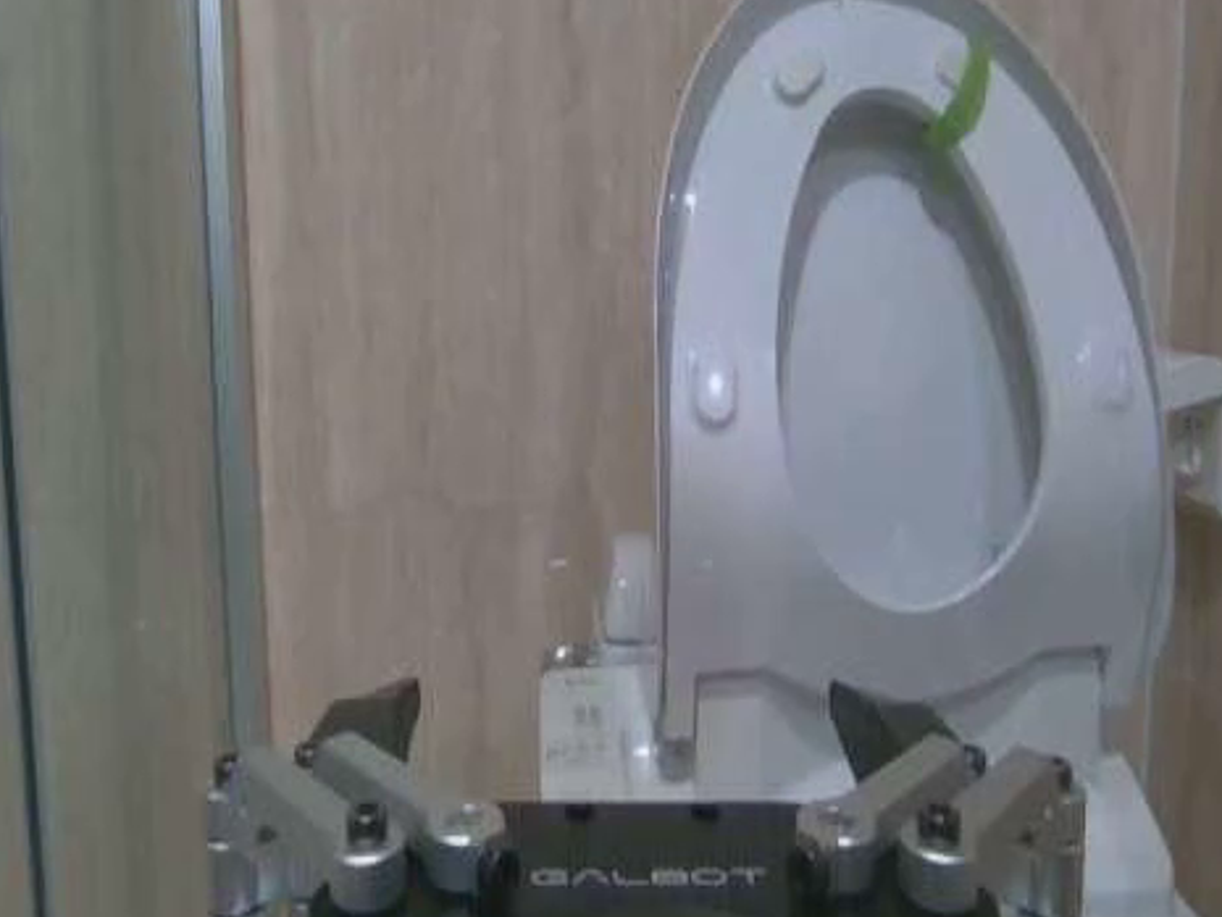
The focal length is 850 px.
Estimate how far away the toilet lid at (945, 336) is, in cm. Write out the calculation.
Physical span ≈ 37.6 cm
Endpoints: (658, 345), (1149, 331)
Span in the image = √((1149 − 658)² + (345 − 331)²) = 491 px
Distance = focal length × physical span / span in the image = 850 × 37.6 / 491 = 65.1 cm
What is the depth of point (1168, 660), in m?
0.968
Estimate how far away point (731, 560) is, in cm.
58.5
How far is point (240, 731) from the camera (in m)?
0.920
